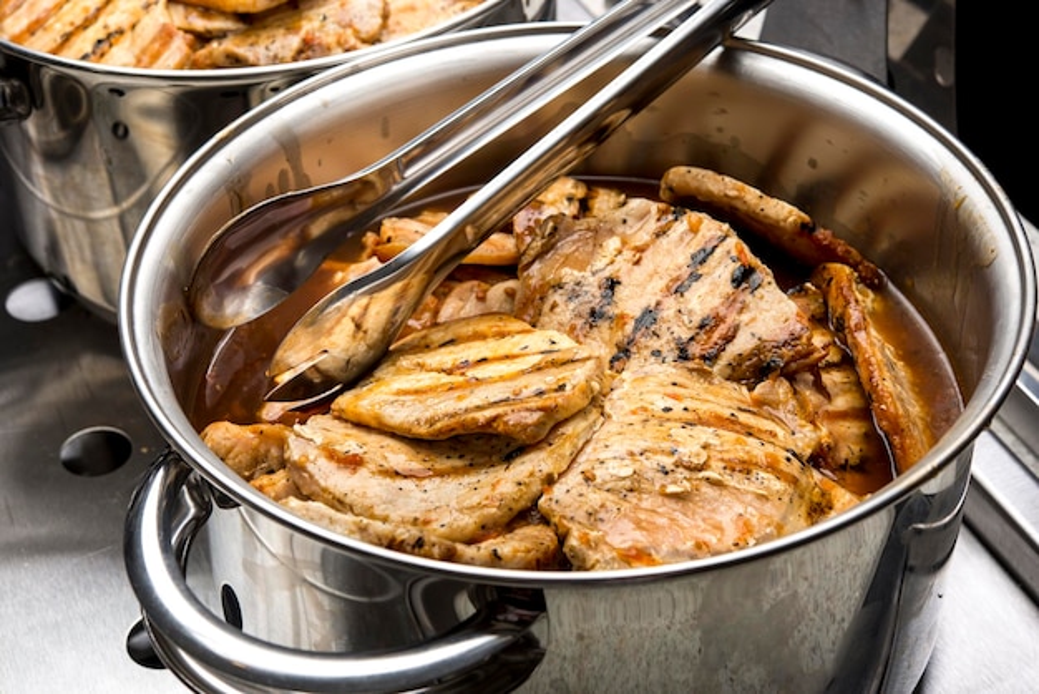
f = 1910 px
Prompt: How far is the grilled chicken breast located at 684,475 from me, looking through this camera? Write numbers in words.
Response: sixty centimetres

